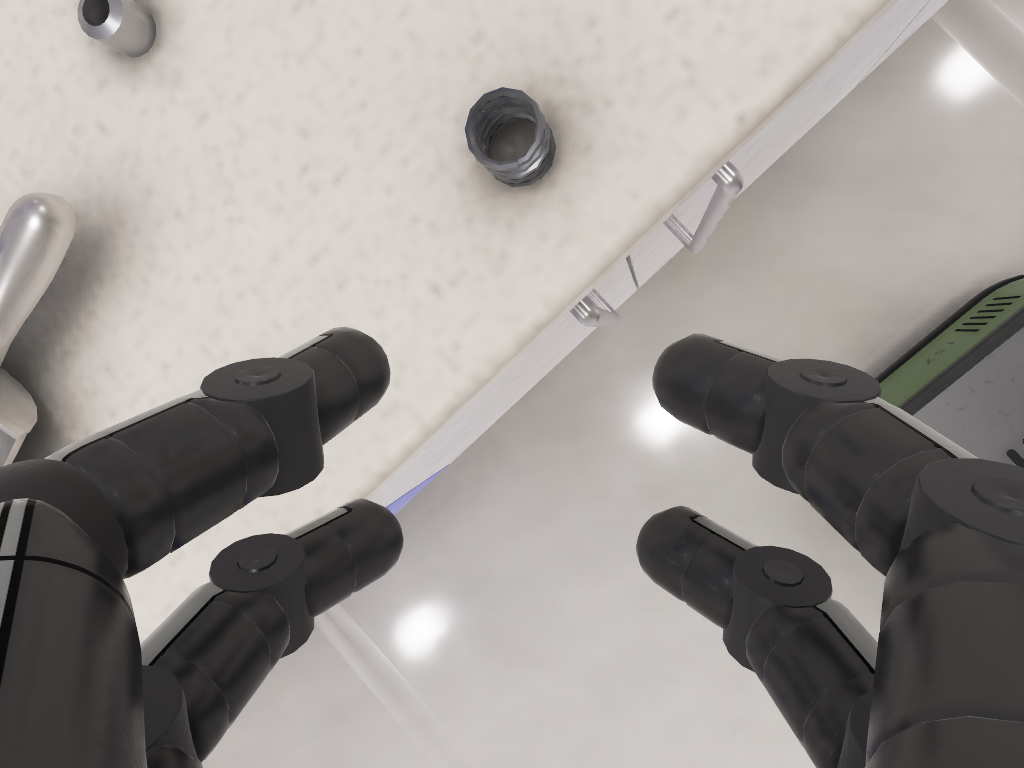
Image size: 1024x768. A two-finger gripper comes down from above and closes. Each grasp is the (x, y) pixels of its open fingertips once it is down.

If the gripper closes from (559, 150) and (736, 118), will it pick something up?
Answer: No

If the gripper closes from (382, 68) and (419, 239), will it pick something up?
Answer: No

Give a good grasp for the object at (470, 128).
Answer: [[463, 189], [571, 101]]

